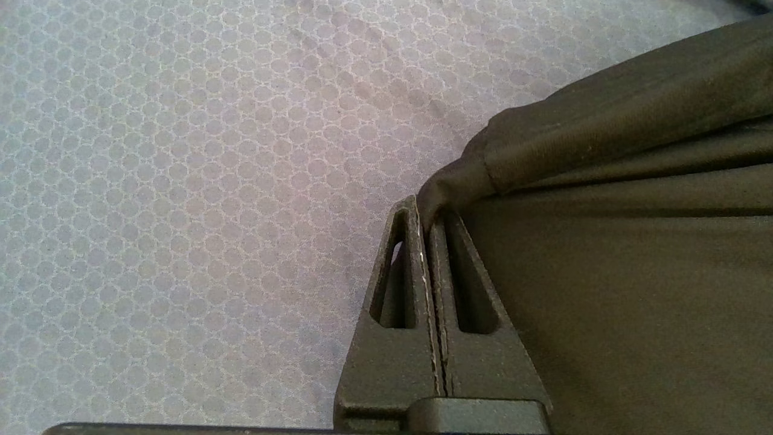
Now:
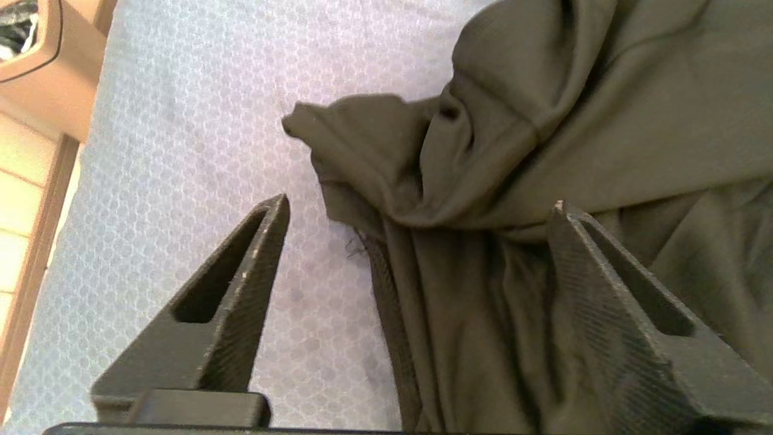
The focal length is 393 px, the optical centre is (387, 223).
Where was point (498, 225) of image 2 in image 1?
moved
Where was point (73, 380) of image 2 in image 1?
out of view
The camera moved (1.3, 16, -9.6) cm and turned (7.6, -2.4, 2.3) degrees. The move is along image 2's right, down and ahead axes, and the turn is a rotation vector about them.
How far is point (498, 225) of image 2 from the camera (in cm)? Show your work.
In image 1: it moved, so can't triangulate
Estimated depth ≈ 12.3 cm
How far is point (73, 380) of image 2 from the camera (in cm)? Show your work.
In image 1: out of view, so can't triangulate
Estimated depth ≈ 18.9 cm
